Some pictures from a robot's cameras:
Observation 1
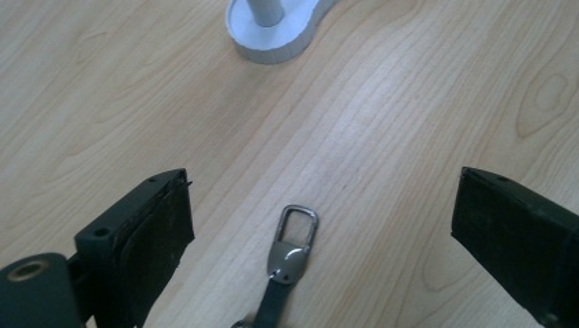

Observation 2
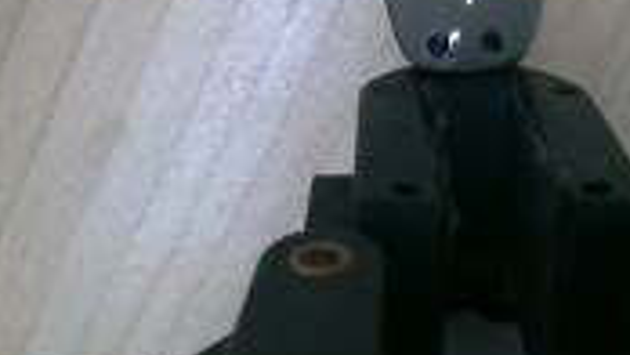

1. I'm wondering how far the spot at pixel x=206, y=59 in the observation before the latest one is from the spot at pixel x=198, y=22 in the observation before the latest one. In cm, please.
3.3 cm.
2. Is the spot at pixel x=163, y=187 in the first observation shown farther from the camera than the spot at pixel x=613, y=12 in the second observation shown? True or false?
False.
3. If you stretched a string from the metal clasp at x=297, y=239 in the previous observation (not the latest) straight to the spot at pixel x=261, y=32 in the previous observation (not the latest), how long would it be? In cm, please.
13.0 cm.
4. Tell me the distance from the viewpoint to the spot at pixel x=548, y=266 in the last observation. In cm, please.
7.9 cm.
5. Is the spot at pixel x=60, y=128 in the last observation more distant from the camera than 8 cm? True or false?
True.
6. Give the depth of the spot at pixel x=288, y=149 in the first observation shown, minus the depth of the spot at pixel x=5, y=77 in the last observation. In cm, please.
5.5 cm.
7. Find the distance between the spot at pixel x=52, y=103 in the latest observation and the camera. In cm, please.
12.8 cm.
